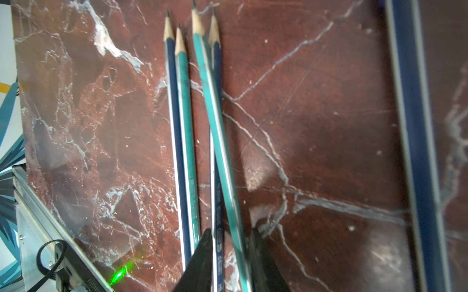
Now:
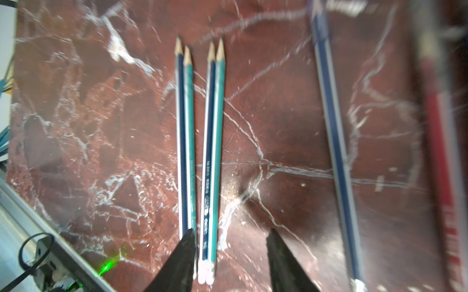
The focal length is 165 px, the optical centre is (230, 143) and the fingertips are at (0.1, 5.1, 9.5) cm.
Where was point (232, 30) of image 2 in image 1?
out of view
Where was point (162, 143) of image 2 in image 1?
[158, 156]
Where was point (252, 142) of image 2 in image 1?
[272, 161]
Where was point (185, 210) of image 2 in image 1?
[187, 237]
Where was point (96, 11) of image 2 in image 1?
out of view
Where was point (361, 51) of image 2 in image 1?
out of view
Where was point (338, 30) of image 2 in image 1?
out of view
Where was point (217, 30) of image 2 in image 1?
out of view
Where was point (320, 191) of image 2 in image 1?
[381, 242]
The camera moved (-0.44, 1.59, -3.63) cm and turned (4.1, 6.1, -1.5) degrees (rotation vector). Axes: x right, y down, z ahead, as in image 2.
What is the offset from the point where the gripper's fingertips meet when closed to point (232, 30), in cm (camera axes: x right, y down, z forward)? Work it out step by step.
In image 1: out of view, so can't triangulate
Depth ~ 12.4 cm
Right of the camera ~ 0.2 cm
Down from the camera ~ -8.0 cm
Offset = (right, down, depth) - fingertips = (0.2, -8.0, 12.4) - (0.1, 5.1, 9.5) = (0.1, -13.1, 2.9) cm
If I closed now, would that point be between the fingertips? no
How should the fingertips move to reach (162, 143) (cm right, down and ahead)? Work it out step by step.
In image 1: (158, 156)
Lens distortion: small
With the camera's turn undone = (158, 156) rotated by (-4.1, -6.1, 1.5) degrees = (135, 167)
Parallax in x = 135 - 162 = -27 px
Pixels from centre = 135 - 230 = -95 px
Depth = (focal length * move right - pixels from centre * move ahead) / parallax = (165 * (-0.44) - (-95) * (-3.63)) / (-27) = (-72.6 - 344.85) / (-27) = -417.45 / (-27) = 15.5 cm
Right of the camera = (x - centre x) * depth / focal length = (162 - 230) * 15.5 / 165 = -6.4 cm
Down from the camera = (y - centre y) * depth / focal length = (143 - 143) * 15.5 / 165 = 0.0 cm
Offset = (right, down, depth) - fingertips = (-6.4, 0.0, 15.5) - (0.1, 5.1, 9.5) = (-6.5, -5.1, 6.0) cm
If I closed now, would that point be between the fingertips? no
